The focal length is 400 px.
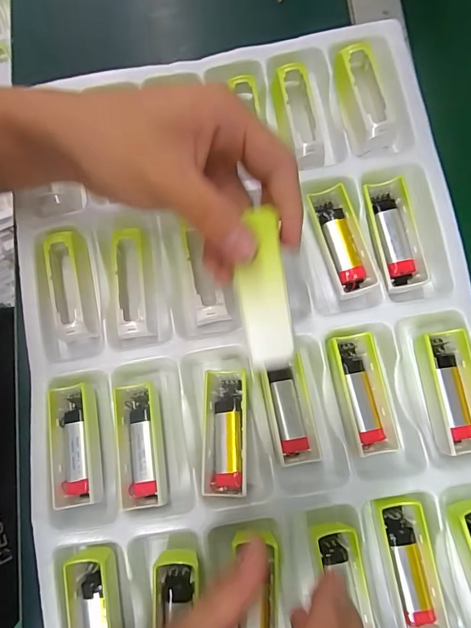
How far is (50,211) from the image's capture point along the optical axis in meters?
0.30

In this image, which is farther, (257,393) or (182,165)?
(257,393)

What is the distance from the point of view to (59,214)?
30.4cm

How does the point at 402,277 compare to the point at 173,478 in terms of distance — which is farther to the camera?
the point at 402,277

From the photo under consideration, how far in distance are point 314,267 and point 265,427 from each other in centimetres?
12.6

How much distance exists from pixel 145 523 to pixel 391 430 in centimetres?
17.0

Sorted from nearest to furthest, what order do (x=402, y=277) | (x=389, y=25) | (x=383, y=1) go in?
(x=402, y=277)
(x=389, y=25)
(x=383, y=1)

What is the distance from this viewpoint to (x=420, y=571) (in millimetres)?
242

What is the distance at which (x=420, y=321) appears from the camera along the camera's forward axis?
287 mm

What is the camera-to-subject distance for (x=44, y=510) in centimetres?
24.6

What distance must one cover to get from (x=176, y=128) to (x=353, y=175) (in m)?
0.16

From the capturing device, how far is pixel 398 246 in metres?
0.29

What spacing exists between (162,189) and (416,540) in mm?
255

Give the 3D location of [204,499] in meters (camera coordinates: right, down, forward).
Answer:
(-0.020, 0.119, 0.244)

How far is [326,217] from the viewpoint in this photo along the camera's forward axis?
11.88 inches

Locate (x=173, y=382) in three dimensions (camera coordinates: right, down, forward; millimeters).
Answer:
(-46, 52, 287)

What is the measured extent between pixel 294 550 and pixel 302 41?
0.37 m

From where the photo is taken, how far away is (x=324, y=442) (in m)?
0.27

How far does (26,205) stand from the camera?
0.30 metres

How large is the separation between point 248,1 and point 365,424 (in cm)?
40.9

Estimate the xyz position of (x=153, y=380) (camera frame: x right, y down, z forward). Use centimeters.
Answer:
(-6.1, 5.1, 28.9)

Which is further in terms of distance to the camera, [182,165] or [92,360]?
[92,360]

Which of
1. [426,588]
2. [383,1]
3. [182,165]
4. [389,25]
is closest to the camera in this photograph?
[182,165]
